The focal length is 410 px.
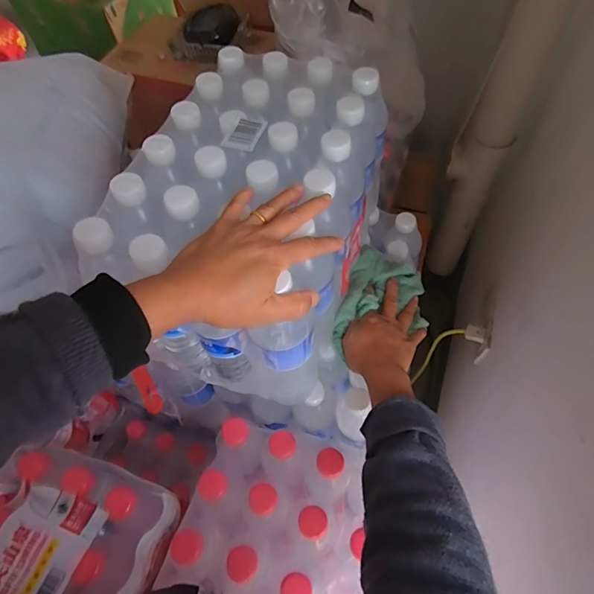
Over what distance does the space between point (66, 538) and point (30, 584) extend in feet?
0.151

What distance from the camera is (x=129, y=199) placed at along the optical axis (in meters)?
0.399

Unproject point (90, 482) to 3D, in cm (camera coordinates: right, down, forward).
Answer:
(-23.8, 21.4, 47.9)

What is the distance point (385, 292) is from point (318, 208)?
0.234 metres

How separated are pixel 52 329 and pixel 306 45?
466 mm

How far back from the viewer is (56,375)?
24.3cm

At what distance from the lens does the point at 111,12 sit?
1.178 meters

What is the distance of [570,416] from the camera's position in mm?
568

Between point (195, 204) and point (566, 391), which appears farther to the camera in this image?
point (566, 391)

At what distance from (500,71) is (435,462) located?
0.912 meters

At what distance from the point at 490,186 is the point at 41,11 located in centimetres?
144.9

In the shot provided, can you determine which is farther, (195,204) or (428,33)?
(428,33)

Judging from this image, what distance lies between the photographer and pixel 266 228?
0.338 metres

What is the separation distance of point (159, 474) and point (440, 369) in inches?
40.34

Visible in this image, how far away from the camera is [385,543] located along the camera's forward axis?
0.319 m

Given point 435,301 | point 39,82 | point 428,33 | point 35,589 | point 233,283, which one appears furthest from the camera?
point 435,301

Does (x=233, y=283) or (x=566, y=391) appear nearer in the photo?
(x=233, y=283)

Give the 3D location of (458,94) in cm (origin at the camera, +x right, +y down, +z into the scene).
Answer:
(42.8, -53.4, 109.7)

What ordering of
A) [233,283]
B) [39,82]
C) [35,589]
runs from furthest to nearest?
[39,82]
[35,589]
[233,283]

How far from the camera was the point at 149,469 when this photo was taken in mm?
722

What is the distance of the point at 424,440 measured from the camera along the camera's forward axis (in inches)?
14.67

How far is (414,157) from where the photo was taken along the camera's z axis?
0.995m

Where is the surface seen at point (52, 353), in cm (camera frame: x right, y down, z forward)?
(-14.1, 3.2, 24.0)
